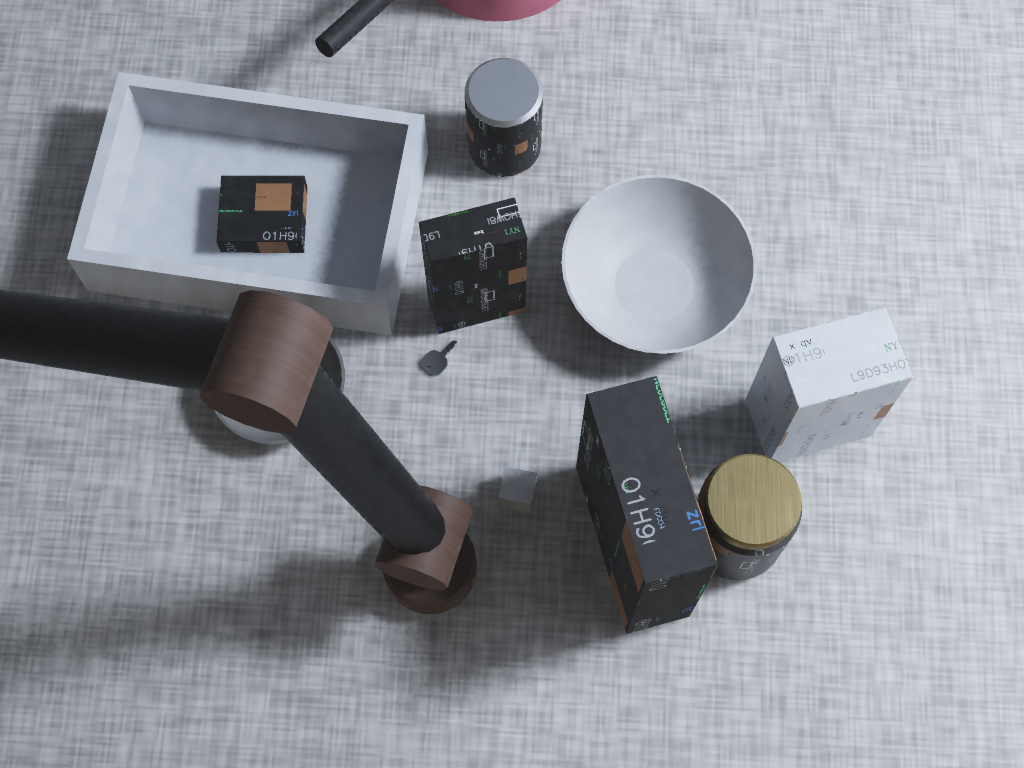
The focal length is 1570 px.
> Could you tell me how far apart the box at (262, 214) and the spot at pixel (734, 311) really are? Report lengths in cm.
Roughly 46 centimeters.
> How far does the jar at (749, 514) lie from the point of view of this shot? Report lengths in cm.
The depth is 133 centimeters.
> Is it more than 64 centimeters from the camera to the can at (503, 116)? True or false?
true
> Range to the spot at pixel (64, 15)? Report lengths in cm.
It's 163 centimeters away.
> What's the range from the camera to the spot at pixel (512, 138)? Report lengths in cm.
Around 149 centimeters.
> What's the depth of the box at (262, 214) in this frame? Report lengths in cm.
I'd say 152 centimeters.
> Camera-to-spot at pixel (437, 398) range? Report lengths in cm.
Estimated at 149 centimeters.
> What distance separates the spot at pixel (896, 474) from the camera? Report lengths in cm.
About 146 centimeters.
